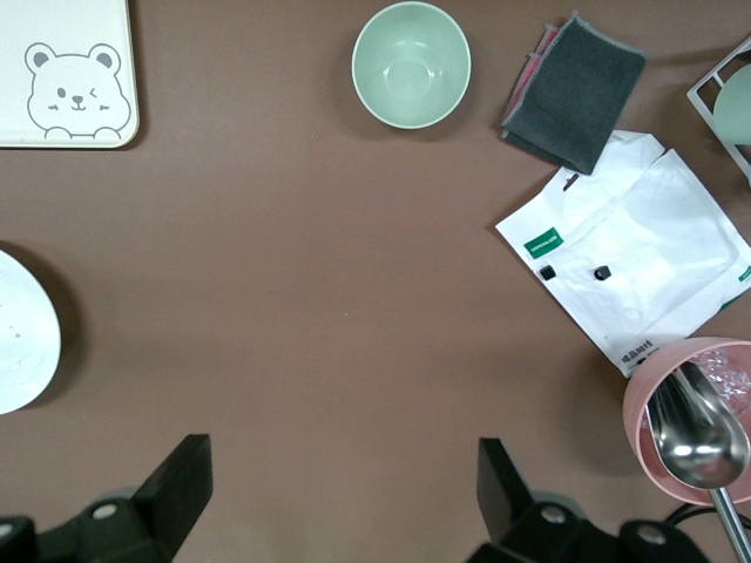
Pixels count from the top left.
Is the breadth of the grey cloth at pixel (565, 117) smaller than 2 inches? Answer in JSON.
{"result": false}
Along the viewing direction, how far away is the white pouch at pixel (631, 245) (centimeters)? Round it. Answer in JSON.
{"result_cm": 53}
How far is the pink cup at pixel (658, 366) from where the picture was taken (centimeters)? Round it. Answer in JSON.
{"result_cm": 52}
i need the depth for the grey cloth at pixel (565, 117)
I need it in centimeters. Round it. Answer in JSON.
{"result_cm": 50}
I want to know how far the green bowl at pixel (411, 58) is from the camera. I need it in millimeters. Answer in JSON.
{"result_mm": 488}
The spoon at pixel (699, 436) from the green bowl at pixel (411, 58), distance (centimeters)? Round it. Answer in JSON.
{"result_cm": 54}
